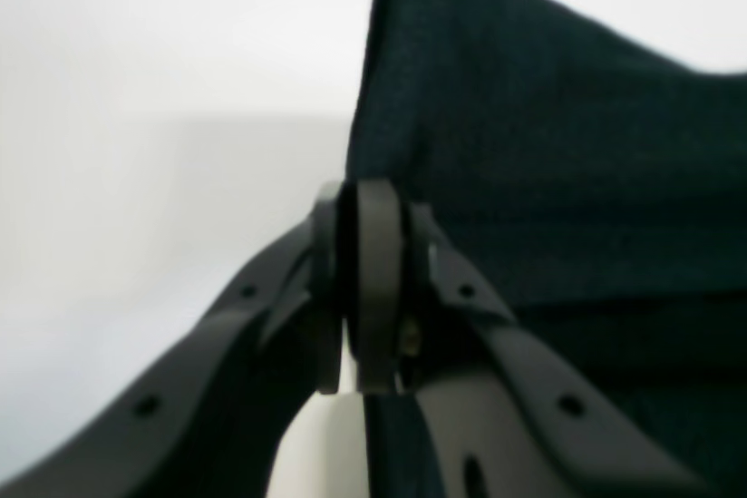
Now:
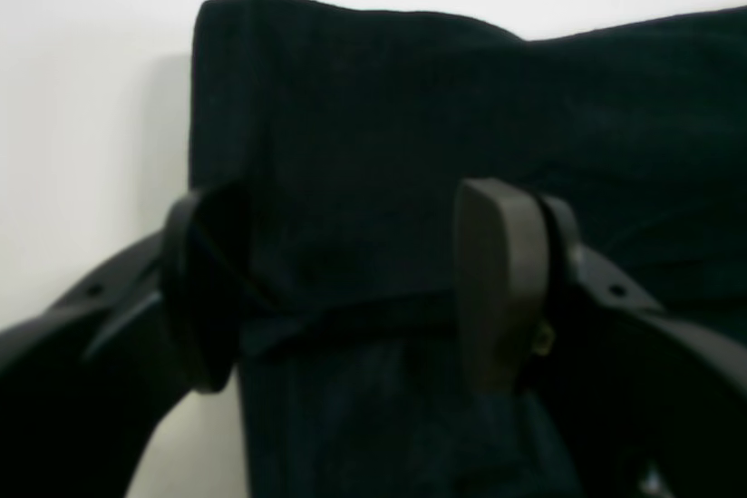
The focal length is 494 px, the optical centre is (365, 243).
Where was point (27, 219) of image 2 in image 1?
[165, 258]
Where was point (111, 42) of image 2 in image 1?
[254, 105]
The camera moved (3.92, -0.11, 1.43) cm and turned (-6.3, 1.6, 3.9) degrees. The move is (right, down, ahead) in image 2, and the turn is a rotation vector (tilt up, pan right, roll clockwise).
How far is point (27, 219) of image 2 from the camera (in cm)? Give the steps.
In image 1: (165, 258)
Lens distortion: small
Without the rotation = (165, 258) rotated by (6.3, -1.6, -3.9) degrees = (148, 218)
Disparity in x = 148 - 27 = 121 px
Pixels from centre = 148 - 365 = -217 px
Depth = (focal length × move right - pixels from centre × move ahead) / disparity = (494 × 3.92 - (-217) × 1.43) / 121 = (1936.48 - (-310.31)) / 121 = 2246.79 / 121 = 18.6 cm
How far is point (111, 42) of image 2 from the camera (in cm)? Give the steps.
In image 1: (254, 105)
Lens distortion: small
Without the rotation = (254, 105) rotated by (6.3, -1.6, -3.9) degrees = (223, 52)
Disparity in x = 223 - 111 = 112 px
Pixels from centre = 223 - 365 = -142 px
Depth = (focal length × move right - pixels from centre × move ahead) / disparity = (494 × 3.92 - (-142) × 1.43) / 112 = (1936.48 - (-203.06)) / 112 = 2139.54 / 112 = 19.1 cm
